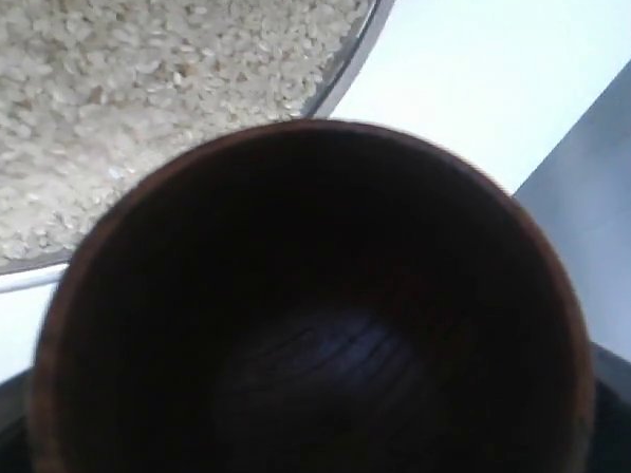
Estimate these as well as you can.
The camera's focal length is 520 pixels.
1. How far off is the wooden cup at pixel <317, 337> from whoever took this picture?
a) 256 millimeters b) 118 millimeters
b
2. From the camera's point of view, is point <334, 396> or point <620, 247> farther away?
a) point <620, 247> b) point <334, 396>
a
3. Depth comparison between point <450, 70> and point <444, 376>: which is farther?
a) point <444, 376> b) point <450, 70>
b
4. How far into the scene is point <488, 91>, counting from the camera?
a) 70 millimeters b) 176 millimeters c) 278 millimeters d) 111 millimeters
c
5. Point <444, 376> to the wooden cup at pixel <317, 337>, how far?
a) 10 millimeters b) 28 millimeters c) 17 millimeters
b
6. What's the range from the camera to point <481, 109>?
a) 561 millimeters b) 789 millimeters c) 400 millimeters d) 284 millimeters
d
